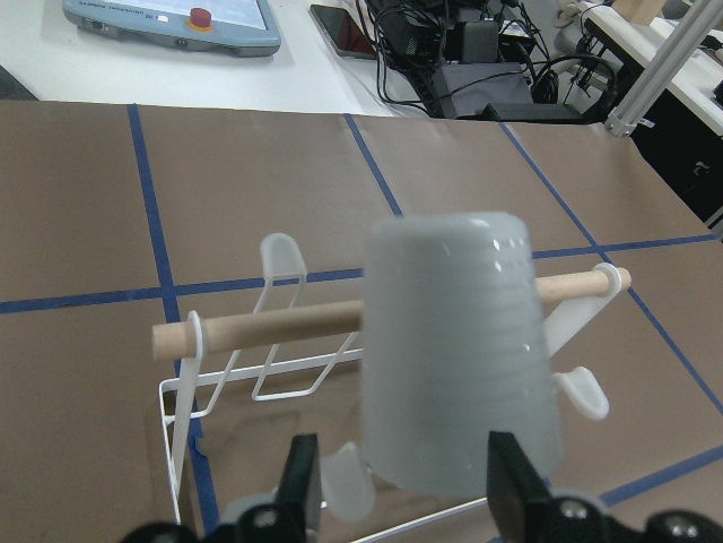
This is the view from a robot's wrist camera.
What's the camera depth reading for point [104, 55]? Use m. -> Approximately 0.687m.
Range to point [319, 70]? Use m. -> I'd estimate 0.825m.
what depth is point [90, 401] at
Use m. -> Maybe 0.339m.
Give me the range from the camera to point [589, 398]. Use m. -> 0.253m.
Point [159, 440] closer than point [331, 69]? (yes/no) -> Yes.
